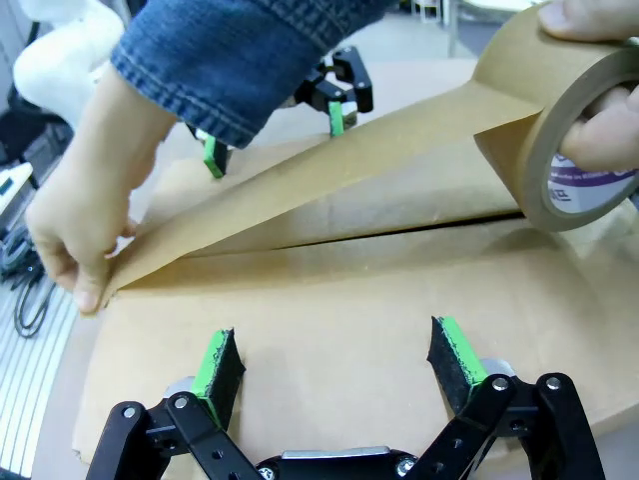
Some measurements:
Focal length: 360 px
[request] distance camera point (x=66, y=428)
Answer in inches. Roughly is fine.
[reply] 9
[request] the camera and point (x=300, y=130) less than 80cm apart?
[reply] Yep.
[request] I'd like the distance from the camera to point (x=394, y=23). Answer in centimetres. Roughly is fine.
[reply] 343
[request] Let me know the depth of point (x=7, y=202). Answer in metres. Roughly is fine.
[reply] 0.64
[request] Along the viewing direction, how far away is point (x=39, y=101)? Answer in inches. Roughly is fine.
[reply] 17
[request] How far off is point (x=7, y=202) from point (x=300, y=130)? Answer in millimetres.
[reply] 747
